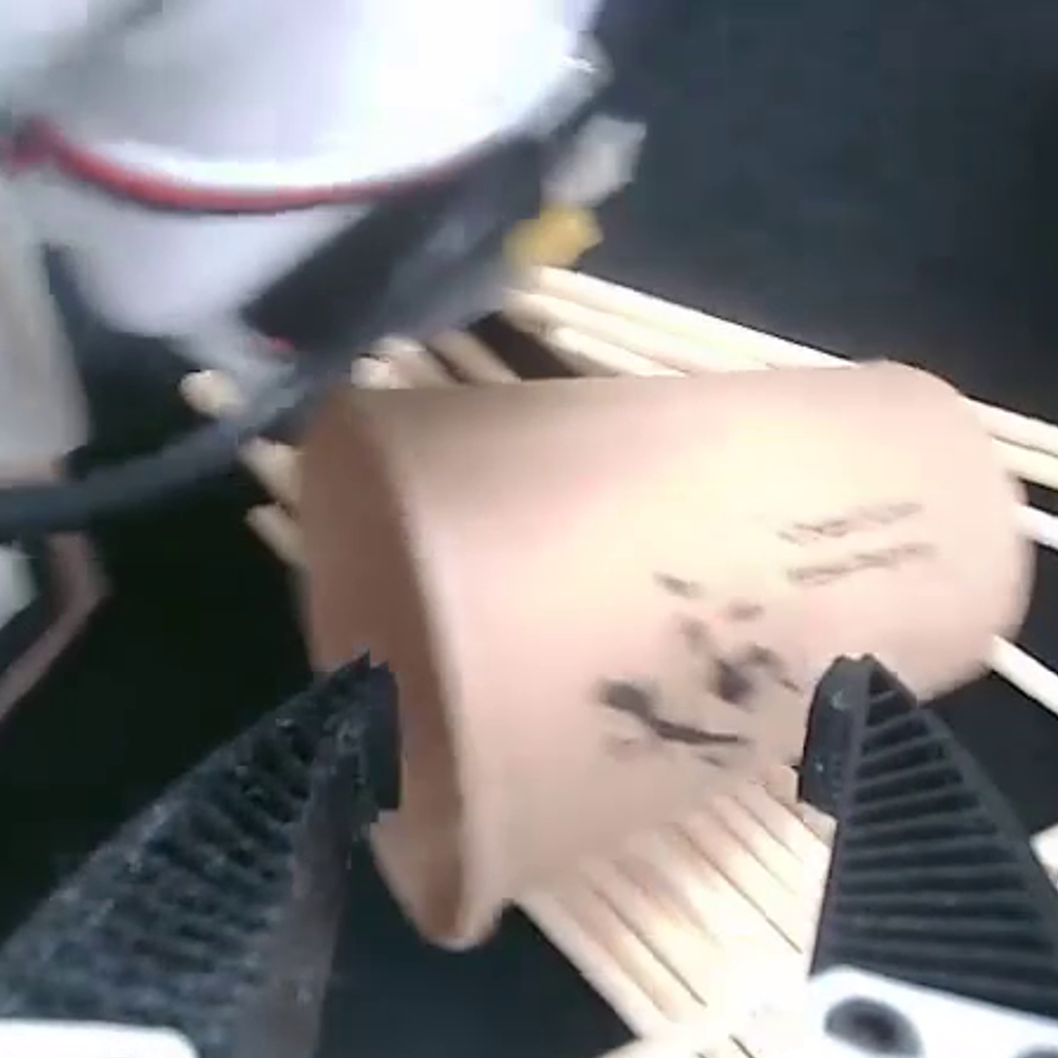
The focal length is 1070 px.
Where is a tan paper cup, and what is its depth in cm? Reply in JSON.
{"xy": [609, 580], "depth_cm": 11.4}
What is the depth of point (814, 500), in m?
0.130
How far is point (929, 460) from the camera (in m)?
0.140
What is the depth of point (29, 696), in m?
0.180
